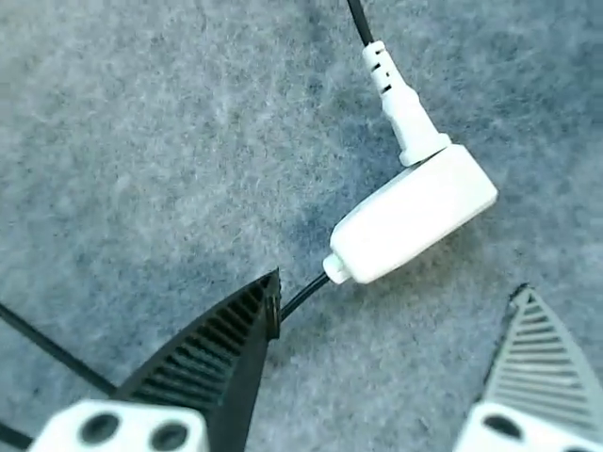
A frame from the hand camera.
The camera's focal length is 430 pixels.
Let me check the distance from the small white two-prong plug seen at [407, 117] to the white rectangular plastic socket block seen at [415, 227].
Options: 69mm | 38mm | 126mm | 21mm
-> 38mm
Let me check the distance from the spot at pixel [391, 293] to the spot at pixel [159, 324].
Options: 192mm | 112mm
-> 112mm
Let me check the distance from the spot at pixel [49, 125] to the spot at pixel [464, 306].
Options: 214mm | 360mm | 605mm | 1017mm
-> 214mm
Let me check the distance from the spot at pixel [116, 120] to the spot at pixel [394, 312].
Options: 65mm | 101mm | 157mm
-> 157mm
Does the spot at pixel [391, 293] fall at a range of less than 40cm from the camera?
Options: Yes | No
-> Yes
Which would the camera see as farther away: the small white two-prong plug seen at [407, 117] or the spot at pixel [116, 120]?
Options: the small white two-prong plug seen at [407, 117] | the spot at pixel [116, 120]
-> the spot at pixel [116, 120]
